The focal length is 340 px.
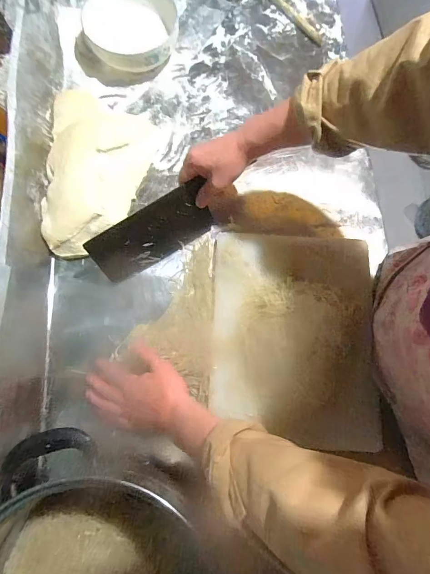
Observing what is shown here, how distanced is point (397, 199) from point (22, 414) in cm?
169.2

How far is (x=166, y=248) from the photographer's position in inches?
23.94

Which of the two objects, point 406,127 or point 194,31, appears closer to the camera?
point 406,127

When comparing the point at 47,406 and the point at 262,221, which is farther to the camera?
the point at 262,221

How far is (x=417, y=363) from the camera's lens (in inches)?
13.58

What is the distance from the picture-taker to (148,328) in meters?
0.567

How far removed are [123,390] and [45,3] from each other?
0.766 meters

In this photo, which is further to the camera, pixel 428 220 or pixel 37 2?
pixel 428 220

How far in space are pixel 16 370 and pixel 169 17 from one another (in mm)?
718

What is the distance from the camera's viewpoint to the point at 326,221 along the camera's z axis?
62.7 cm

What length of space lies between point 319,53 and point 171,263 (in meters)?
0.558

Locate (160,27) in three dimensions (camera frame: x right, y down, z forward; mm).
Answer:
(-111, -524, 680)

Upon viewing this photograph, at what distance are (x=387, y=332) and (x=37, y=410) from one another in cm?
50.9

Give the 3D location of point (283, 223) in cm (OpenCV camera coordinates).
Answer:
(12.6, -11.7, 61.5)

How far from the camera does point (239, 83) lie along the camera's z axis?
2.294ft

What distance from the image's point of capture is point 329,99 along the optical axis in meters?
0.393

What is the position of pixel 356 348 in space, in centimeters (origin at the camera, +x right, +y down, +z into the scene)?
(21.6, 9.3, 51.4)

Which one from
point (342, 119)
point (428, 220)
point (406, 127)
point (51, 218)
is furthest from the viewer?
point (428, 220)

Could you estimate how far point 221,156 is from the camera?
497 mm

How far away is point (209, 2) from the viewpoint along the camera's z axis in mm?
740

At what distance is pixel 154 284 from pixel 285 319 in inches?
9.41

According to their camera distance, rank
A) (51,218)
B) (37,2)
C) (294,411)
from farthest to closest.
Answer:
(37,2)
(51,218)
(294,411)

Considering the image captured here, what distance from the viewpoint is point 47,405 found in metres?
0.538
